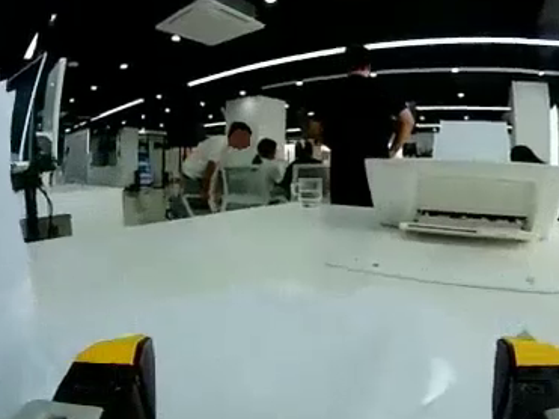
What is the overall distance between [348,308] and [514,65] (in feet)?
17.651

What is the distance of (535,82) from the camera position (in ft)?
12.260

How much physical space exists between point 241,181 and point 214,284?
2803 mm

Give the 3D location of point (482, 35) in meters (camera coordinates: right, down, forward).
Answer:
(2.387, -2.124, 2.831)

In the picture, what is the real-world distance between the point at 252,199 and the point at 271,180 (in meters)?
0.268

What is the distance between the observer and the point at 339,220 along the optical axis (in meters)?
0.753

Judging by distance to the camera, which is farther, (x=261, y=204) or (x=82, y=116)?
(x=82, y=116)

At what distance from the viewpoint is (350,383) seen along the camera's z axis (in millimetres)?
161

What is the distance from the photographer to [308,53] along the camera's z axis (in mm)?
4106

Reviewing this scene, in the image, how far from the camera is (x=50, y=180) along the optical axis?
2471 mm

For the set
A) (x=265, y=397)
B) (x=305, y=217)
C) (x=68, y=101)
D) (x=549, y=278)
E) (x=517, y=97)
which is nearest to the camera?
(x=265, y=397)

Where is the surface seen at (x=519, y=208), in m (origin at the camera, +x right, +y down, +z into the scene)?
(0.464, 0.002, 0.494)

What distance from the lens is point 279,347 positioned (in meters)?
0.205

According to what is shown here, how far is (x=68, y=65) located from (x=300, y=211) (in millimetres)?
5043

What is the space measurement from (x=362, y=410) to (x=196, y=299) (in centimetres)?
19.6

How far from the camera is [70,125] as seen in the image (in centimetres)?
483.4

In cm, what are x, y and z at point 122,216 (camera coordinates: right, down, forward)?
(-99.0, 4.8, 183.2)

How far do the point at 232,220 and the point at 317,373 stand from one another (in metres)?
0.593

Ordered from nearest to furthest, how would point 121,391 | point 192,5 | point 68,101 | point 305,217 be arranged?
1. point 121,391
2. point 305,217
3. point 192,5
4. point 68,101

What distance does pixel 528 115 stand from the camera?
3.900 metres

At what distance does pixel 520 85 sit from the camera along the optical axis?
3.889m

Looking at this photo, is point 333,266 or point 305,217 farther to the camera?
point 305,217

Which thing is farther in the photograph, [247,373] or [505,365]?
[247,373]
